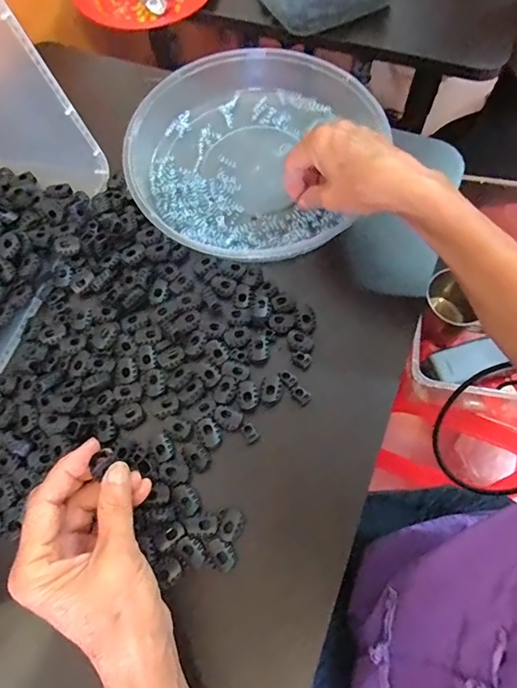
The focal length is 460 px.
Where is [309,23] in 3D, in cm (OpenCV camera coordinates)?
(5.4, -34.0, 49.1)

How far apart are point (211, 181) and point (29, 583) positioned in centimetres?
34.7

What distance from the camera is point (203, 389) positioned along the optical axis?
0.36 metres

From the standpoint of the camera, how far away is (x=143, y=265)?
0.40 metres

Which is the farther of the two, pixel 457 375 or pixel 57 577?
pixel 457 375

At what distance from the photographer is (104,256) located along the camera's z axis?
0.40 metres

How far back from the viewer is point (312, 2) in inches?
18.81

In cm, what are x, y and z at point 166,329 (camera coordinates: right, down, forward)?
(-7.4, -1.2, 37.4)

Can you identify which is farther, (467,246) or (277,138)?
(277,138)

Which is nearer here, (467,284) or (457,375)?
(467,284)

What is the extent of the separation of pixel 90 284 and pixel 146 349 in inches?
3.10

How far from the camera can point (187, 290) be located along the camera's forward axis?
39.1cm

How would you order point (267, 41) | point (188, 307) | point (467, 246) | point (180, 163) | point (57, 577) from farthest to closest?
1. point (267, 41)
2. point (180, 163)
3. point (188, 307)
4. point (467, 246)
5. point (57, 577)

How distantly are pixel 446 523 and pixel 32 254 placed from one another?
0.45 meters

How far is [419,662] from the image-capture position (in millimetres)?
340

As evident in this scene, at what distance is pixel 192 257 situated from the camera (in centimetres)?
40.2

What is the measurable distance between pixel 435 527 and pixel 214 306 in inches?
11.91

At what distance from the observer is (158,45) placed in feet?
2.04

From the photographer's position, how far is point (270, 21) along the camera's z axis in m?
0.53

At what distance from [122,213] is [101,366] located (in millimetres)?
143

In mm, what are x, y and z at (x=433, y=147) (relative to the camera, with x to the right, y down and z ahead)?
(169, -190, 450)

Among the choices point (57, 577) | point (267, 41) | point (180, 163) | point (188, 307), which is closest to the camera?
point (57, 577)

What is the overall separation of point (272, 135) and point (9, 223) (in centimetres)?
25.7
